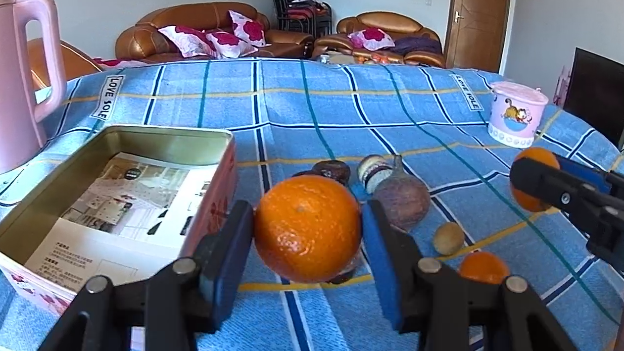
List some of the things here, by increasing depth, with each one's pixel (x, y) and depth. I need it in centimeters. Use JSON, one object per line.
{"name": "small brown potato", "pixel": [449, 238], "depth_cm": 20.3}
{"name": "pink plastic container", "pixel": [517, 111], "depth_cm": 37.3}
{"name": "brown leather sofa", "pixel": [143, 40], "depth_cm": 206.2}
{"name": "pink floral pillow", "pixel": [190, 42], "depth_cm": 211.1}
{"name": "pink floral pillow", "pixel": [226, 44], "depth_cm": 247.1}
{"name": "pink floral pillow", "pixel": [251, 31], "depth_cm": 301.5}
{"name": "pink floral pillow", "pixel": [370, 39], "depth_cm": 333.2}
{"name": "brown leather sofa", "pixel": [398, 26], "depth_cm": 357.6}

